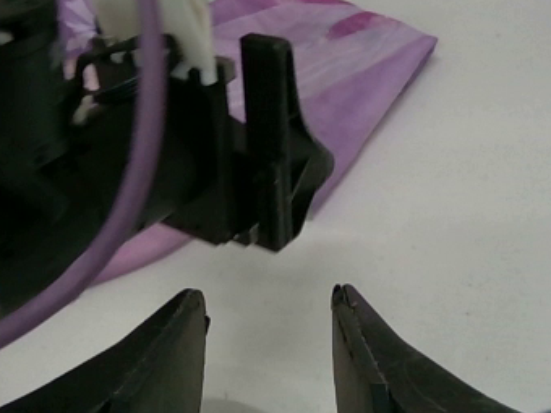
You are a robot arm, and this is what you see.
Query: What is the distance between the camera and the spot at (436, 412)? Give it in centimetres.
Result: Approx. 7.7 centimetres
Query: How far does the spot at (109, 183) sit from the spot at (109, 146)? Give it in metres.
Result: Approx. 0.013 metres
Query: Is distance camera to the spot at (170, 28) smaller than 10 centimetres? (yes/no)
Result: No
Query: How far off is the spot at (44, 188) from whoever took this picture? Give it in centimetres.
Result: Approx. 20.9 centimetres
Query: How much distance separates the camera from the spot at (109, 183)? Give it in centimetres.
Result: Approx. 22.7 centimetres
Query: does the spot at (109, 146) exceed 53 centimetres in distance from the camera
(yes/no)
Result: No
